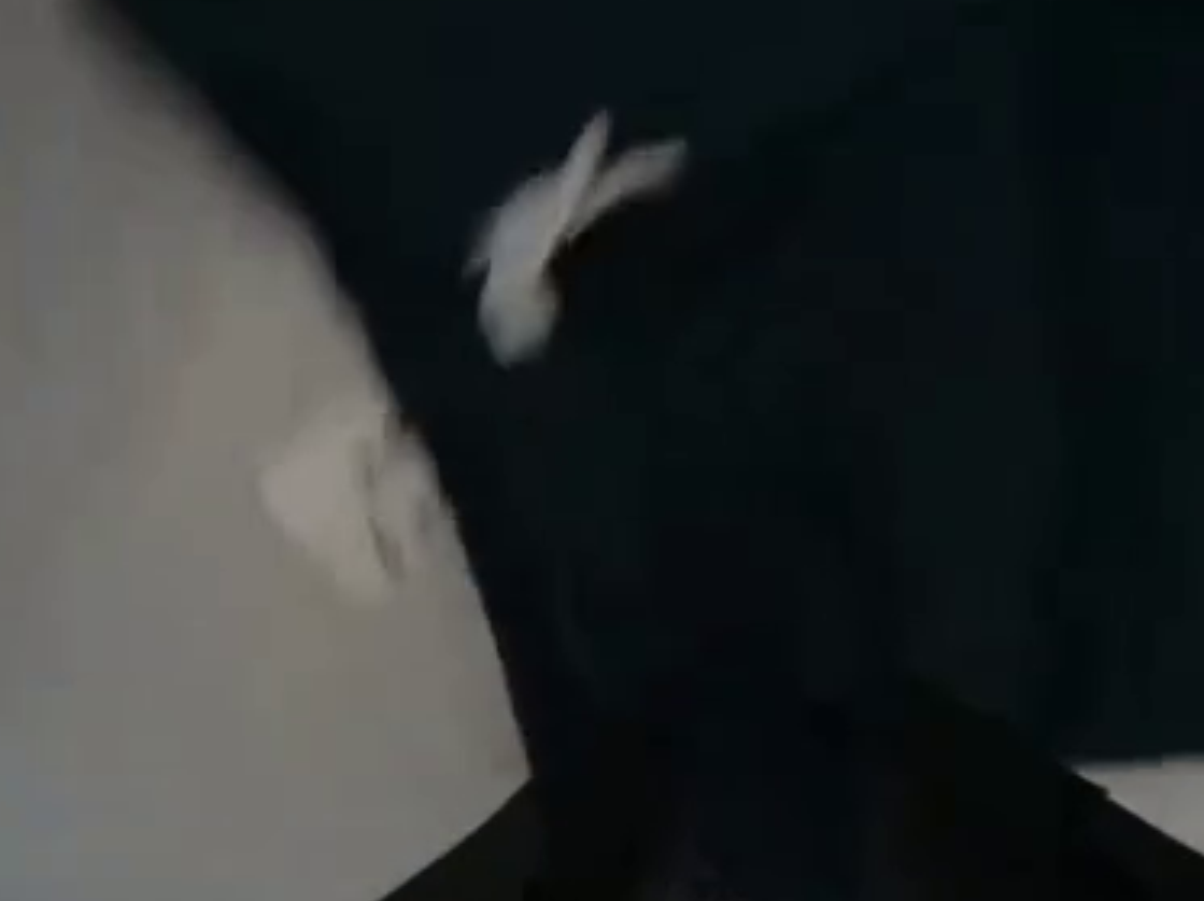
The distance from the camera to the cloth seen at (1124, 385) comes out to 8.3 inches.
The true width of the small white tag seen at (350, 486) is 1.6 inches.
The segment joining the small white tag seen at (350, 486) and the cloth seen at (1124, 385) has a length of 6.3 inches.
